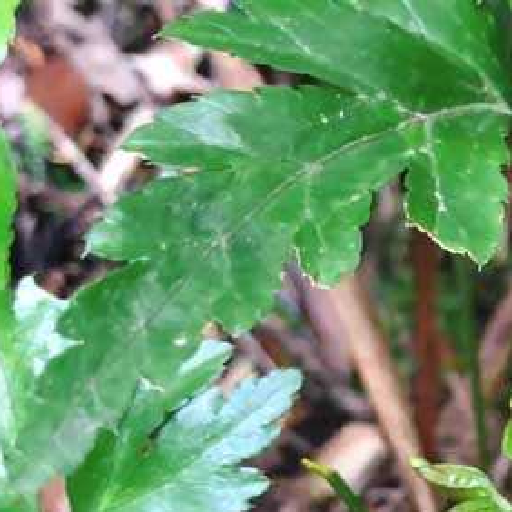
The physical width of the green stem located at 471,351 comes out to 0.2 centimetres.
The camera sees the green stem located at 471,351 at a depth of 21.7 centimetres.
